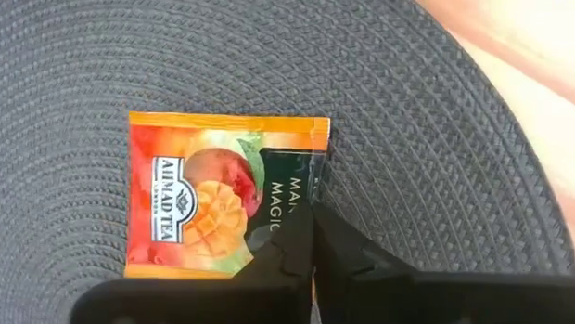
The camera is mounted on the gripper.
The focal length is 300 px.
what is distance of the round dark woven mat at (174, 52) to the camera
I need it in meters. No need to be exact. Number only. 0.12
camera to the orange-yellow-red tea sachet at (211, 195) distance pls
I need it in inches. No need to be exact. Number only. 4
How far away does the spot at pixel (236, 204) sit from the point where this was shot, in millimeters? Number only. 107
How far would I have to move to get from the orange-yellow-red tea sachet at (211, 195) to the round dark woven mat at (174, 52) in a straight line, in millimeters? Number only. 59
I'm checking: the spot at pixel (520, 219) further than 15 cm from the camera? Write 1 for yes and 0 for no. 0
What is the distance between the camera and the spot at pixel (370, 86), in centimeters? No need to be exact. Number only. 10
